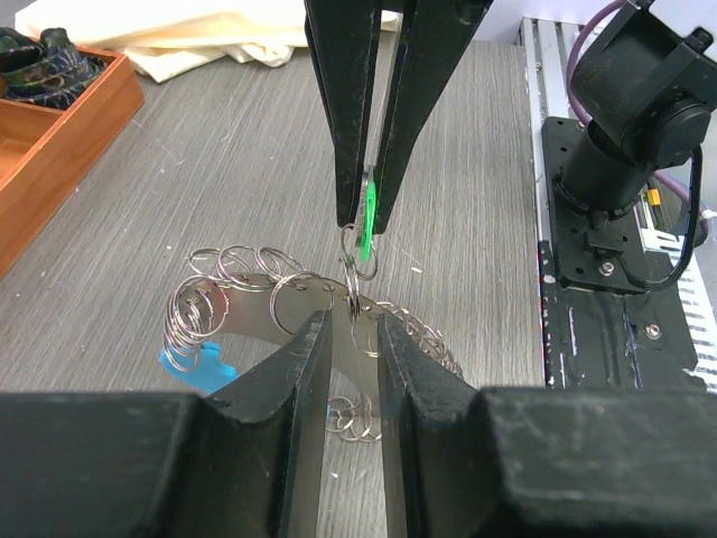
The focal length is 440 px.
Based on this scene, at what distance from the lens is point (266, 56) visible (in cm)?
47.0

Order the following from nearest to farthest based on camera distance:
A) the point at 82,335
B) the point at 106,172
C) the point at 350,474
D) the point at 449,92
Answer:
the point at 350,474 → the point at 82,335 → the point at 106,172 → the point at 449,92

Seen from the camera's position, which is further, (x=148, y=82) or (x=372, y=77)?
(x=148, y=82)

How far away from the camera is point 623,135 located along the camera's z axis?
28.4 centimetres

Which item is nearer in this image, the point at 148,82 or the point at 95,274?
the point at 95,274

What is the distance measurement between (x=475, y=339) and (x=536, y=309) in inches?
2.18

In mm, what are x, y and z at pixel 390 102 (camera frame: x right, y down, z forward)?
(9, -46, 119)

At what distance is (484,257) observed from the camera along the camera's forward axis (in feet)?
1.155

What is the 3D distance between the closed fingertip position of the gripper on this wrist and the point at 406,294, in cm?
18.4

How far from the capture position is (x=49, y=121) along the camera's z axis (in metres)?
0.361

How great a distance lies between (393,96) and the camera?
4.64 inches

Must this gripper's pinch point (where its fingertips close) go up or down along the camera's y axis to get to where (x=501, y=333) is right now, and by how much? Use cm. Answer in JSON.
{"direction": "down", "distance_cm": 2.8}

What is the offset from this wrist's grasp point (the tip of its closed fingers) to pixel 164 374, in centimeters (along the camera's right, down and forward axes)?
(-12.6, 5.2, 13.9)

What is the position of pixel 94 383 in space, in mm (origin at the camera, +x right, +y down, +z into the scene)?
(-171, 73, 282)

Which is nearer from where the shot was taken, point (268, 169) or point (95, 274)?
point (95, 274)

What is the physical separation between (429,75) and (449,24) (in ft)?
0.042

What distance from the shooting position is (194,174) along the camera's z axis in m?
0.388

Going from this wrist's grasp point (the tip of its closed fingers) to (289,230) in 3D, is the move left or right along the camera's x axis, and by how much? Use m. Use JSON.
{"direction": "left", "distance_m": 0.054}

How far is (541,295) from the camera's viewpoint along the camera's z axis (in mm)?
336

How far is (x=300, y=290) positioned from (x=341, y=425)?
151 mm

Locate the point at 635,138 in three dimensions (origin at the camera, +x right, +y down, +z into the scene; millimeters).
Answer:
(182, -87, 286)

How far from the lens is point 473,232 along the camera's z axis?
36.6 cm

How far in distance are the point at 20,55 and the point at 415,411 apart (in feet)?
1.445

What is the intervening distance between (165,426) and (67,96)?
437 mm

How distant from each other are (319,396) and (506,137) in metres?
0.397

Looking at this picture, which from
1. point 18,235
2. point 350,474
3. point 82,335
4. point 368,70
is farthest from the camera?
point 18,235

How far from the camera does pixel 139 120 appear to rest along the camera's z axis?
0.424 m
